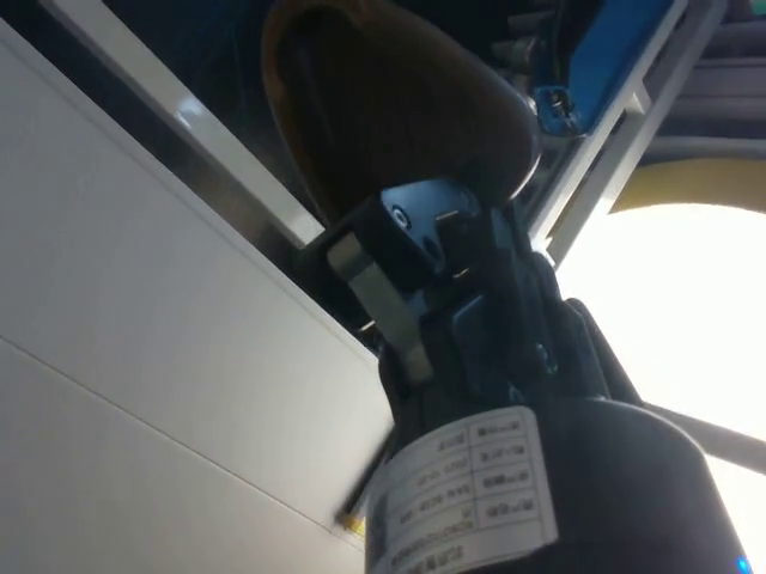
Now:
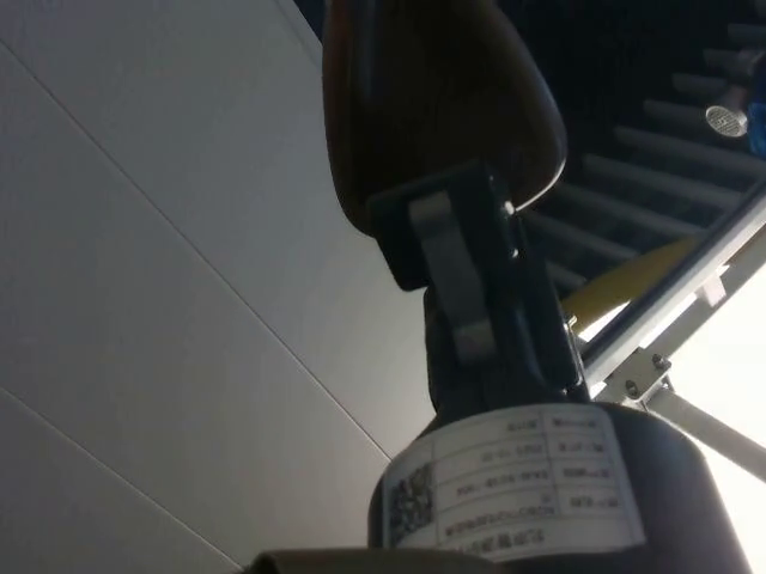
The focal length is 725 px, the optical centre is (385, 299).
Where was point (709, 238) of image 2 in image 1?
[527, 216]
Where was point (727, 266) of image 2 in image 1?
[549, 237]
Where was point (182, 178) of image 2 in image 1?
out of view
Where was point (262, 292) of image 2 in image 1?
[101, 371]
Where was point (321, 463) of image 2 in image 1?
[209, 527]
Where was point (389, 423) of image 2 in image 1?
[271, 467]
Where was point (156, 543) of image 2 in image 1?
out of view
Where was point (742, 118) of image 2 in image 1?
[529, 102]
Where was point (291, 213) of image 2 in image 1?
[112, 284]
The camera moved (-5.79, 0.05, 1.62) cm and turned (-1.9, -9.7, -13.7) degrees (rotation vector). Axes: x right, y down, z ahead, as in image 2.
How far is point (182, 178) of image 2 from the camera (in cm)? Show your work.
In image 1: out of view, so can't triangulate
Estimated depth ~ 113.3 cm
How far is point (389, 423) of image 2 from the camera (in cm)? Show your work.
In image 1: (271, 467)
Lens distortion: small
Without the rotation = (271, 467) rotated by (1.9, 9.7, 13.7) degrees = (361, 423)
Parallax in x = 361 - 389 = -28 px
Pixels from centre = 361 - 385 = -24 px
Depth = (focal length * move right - pixels from centre * move ahead) / parallax = (725 * (-5.79) - (-24) * 1.62) / (-28) = (-4197.75 - (-38.88)) / (-28) = -4158.87 / (-28) = 148.5 cm
